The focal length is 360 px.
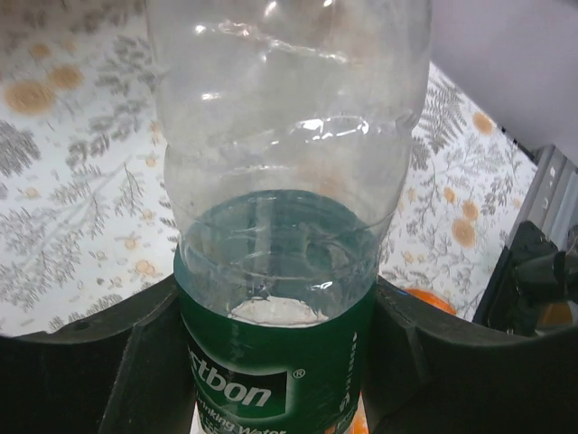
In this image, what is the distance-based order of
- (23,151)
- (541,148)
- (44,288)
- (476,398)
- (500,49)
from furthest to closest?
(541,148)
(500,49)
(23,151)
(44,288)
(476,398)

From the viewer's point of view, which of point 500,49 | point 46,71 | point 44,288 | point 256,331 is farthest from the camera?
point 500,49

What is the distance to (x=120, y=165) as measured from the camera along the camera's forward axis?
1.148ft

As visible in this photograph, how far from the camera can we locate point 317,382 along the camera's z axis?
90 mm

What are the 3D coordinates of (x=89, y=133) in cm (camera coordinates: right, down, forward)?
(-19.1, -8.6, 35.0)

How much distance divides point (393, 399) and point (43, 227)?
0.330 m

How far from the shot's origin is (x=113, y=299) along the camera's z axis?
1.013 feet

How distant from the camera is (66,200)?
0.322 m

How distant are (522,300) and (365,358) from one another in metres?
0.474

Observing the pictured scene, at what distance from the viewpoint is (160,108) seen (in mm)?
385

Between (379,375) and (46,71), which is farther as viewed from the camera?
(46,71)

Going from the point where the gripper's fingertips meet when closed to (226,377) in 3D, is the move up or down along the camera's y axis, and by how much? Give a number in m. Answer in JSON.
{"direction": "down", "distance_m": 0.022}

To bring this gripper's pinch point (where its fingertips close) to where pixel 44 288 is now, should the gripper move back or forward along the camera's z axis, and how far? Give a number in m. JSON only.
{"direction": "forward", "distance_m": 0.144}

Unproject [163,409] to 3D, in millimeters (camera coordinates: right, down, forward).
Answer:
(-29, 46, 85)

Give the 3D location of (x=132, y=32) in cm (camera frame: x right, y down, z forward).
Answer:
(-17.3, -21.7, 40.5)

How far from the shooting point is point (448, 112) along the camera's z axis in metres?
0.556

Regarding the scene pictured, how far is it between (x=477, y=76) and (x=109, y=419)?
2.357ft

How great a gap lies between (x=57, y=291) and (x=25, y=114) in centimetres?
17.5

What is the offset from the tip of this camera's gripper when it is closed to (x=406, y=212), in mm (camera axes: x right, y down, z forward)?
(163, -29, 308)

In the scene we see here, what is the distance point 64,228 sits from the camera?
31.4 centimetres

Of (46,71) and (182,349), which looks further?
(46,71)

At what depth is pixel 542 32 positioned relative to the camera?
0.519 m

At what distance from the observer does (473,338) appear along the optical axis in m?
0.065

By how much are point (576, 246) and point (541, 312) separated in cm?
11.4

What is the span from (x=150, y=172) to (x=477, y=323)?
0.424m

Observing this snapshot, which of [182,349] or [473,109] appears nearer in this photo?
[182,349]

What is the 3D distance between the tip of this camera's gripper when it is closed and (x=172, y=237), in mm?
222
